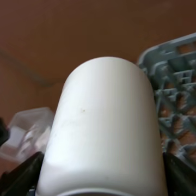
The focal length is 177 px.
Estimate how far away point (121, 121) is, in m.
0.081
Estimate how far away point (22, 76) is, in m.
1.026
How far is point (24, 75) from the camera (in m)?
1.031
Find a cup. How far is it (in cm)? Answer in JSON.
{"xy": [104, 130], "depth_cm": 7.7}
